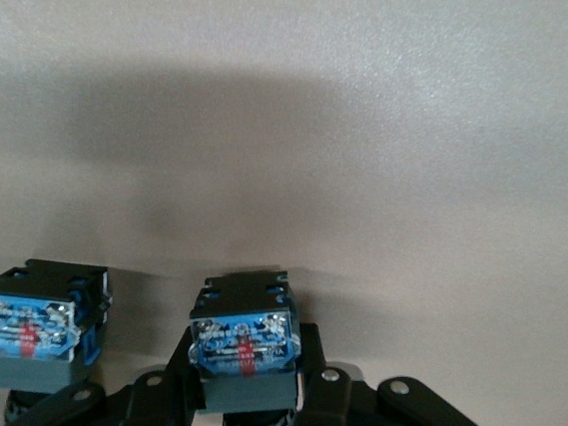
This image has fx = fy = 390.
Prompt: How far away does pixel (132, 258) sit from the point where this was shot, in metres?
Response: 0.159 meters

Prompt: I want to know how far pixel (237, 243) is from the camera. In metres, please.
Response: 0.156 meters

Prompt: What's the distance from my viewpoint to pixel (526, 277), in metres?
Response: 0.158 meters

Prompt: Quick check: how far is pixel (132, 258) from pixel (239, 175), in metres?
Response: 0.058 meters

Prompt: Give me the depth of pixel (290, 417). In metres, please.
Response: 0.147 meters

